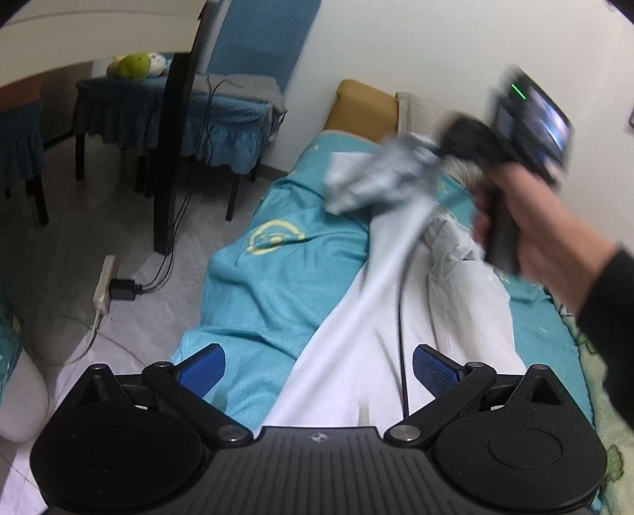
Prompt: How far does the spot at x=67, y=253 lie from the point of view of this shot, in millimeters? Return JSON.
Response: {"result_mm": 641}

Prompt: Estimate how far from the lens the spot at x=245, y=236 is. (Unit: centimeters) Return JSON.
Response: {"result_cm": 37.7}

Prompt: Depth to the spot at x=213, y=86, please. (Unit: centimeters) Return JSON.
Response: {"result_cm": 71.0}

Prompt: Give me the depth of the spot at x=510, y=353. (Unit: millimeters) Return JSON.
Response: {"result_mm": 312}

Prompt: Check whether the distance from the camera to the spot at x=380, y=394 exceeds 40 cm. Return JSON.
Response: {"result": false}

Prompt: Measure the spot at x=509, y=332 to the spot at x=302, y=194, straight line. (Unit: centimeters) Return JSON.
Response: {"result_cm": 37.3}

